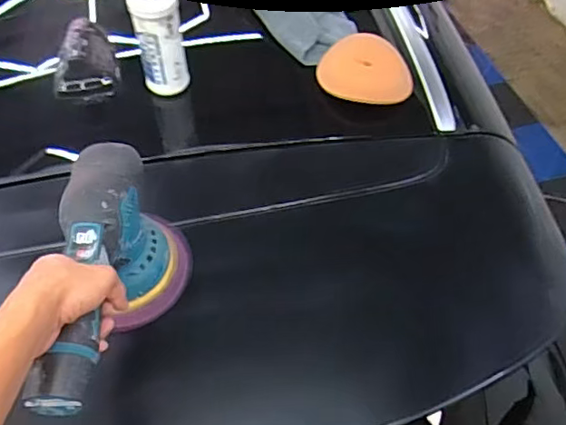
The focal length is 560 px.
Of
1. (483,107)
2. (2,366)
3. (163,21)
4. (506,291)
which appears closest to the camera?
(2,366)

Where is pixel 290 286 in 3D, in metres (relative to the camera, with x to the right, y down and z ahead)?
(0.008, 0.081, 0.618)

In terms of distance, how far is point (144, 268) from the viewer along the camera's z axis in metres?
0.598

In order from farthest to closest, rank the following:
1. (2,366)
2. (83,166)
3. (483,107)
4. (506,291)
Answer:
(483,107) → (506,291) → (83,166) → (2,366)

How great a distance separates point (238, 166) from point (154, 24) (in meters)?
0.208

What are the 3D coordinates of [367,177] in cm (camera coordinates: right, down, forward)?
(11.2, -4.6, 74.0)

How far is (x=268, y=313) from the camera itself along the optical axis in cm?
61.9

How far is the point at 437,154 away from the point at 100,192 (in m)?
0.457

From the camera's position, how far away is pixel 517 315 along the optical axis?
630 mm

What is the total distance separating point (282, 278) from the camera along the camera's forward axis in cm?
62.2

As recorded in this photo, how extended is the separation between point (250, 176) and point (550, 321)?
1.324 ft

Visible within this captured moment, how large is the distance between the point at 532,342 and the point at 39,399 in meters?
0.509

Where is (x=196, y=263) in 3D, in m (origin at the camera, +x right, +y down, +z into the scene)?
(-0.101, 0.059, 0.653)

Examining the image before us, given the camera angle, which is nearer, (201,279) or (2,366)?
(2,366)

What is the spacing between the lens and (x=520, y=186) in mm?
765

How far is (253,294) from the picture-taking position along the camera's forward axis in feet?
2.062

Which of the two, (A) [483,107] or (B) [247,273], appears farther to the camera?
(A) [483,107]

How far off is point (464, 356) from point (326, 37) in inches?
20.53

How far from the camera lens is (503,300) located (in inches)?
24.75

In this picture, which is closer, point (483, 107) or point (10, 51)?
point (483, 107)

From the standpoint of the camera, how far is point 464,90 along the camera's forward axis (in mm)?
916

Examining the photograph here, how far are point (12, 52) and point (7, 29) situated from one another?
8.7cm

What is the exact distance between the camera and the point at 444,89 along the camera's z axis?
0.848 metres
